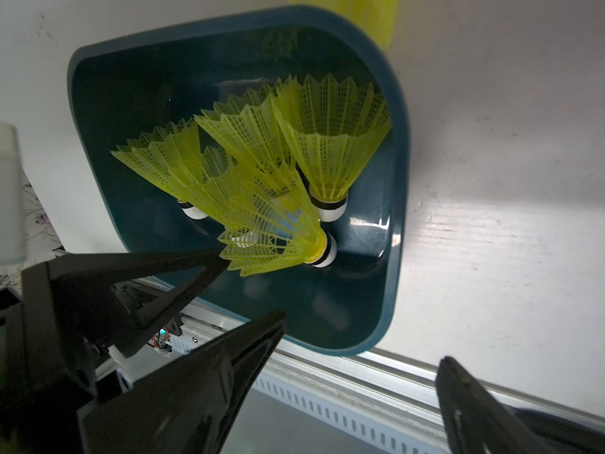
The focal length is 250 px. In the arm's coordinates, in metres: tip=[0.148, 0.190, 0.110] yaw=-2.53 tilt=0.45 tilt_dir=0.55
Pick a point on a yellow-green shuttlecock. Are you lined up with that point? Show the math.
Yellow-green shuttlecock: pixel (343, 139)
Spot straight below the gripper: (390, 244)
Offset right in the image: about -0.017 m
Offset up in the image: about 0.070 m
Image right, in the arm's axes = (cos(yaw), sin(yaw)) = (cos(-2.53), sin(-2.53)) = (-0.819, -0.574)
Image up, in the arm's axes = (-sin(yaw), cos(yaw)) = (0.574, -0.819)
Move = offset right * image right + offset up * image up = -0.017 * (-0.819, -0.574) + 0.070 * (0.574, -0.819) = (0.054, -0.048) m
Goal = tip + move = (0.148, 0.190) + (0.054, -0.048) = (0.202, 0.142) m
Distance to move = sqrt(0.054^2 + (-0.048)^2) = 0.072 m
Lined up (within 0.02 m)? 0.072 >= 0.02, so no
